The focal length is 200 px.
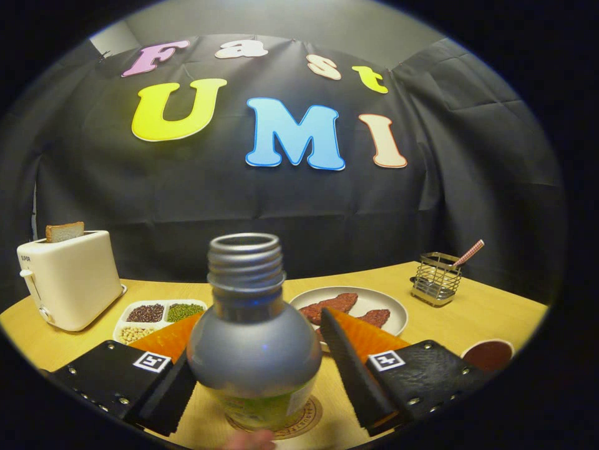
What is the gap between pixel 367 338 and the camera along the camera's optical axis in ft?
0.309

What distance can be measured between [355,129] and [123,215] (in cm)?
80.9

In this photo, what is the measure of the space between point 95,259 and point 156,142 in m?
0.390

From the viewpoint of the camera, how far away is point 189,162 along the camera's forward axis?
0.450 metres

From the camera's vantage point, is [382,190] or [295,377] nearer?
[295,377]

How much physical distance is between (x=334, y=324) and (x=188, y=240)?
1.498 ft

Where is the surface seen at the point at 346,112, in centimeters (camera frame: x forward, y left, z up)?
(65.5, -19.5, 48.5)

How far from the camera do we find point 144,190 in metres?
0.405

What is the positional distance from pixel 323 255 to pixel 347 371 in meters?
0.539

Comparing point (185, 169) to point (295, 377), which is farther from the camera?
point (185, 169)

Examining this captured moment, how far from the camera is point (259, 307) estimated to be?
0.077 m

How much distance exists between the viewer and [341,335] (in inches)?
3.82

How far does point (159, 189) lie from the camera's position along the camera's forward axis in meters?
0.421

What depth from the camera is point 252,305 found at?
7.6cm

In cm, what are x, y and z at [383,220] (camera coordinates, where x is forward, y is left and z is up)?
(70.3, -30.7, 2.2)

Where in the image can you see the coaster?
(305, 420)

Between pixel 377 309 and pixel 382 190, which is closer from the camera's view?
pixel 377 309

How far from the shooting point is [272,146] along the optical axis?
0.538 meters
